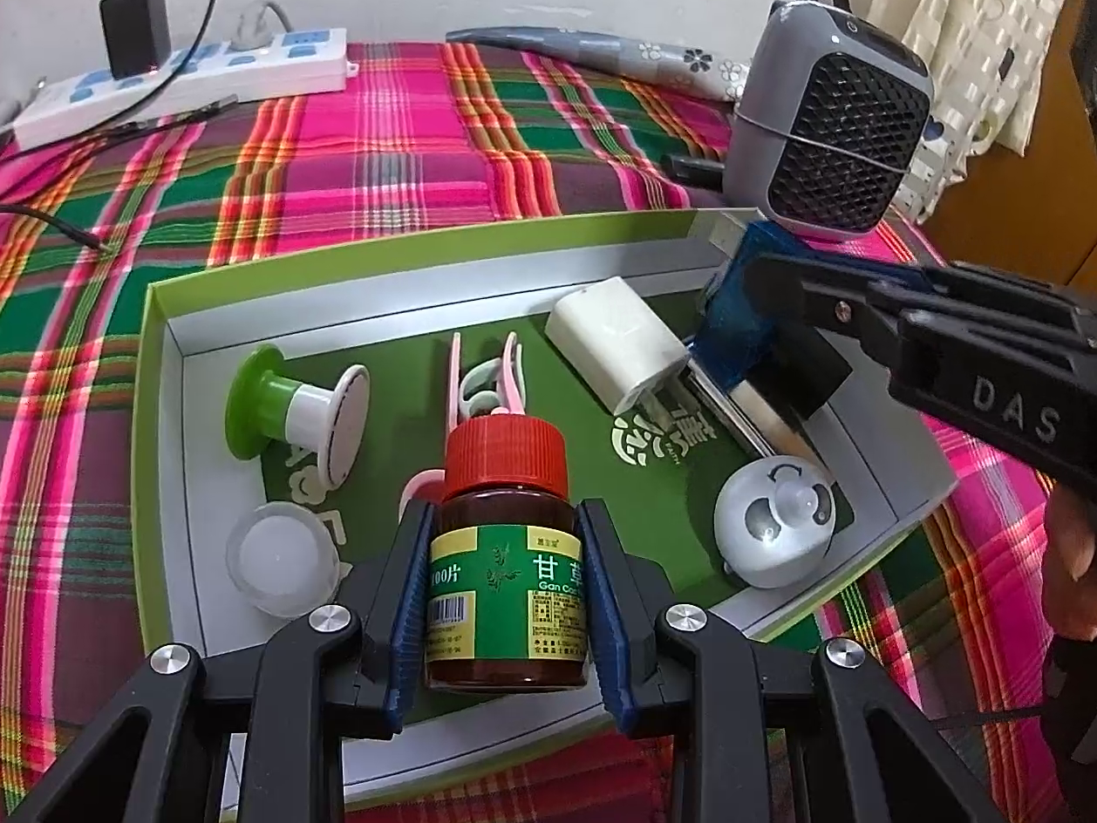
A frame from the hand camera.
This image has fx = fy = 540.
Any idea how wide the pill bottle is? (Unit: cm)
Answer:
2.9
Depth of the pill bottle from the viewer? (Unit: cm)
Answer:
8.6
